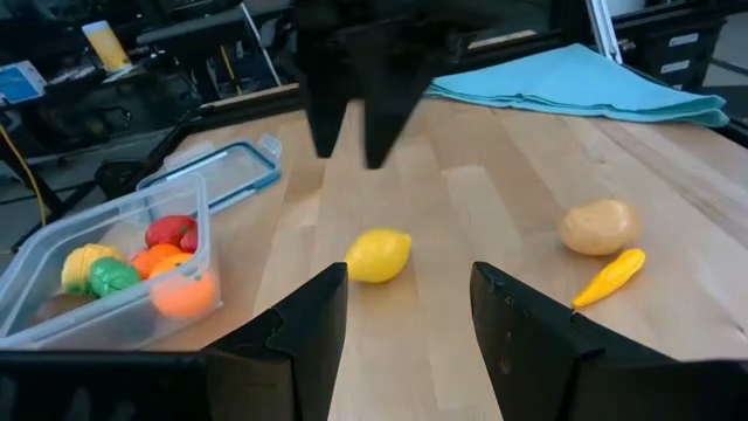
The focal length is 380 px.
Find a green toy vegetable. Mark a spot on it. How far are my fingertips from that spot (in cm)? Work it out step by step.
Where the fingertips would meet: pixel (412, 280), depth: about 11.0 cm
Green toy vegetable: pixel (112, 276), depth: about 30.6 cm
Forward = object depth - fingertip depth = 30.6 - 11.0 = 19.6 cm
Right of the fingertips: about -22.6 cm
Down from the fingertips: about 3.1 cm
Straight-line distance = sqrt(forward^2 + right^2 + down^2) = sqrt(19.6^2 + (-22.6)^2 + 3.1^2) = 30.1 cm
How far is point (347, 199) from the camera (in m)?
0.42
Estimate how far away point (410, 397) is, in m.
0.23
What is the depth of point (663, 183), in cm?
33.8
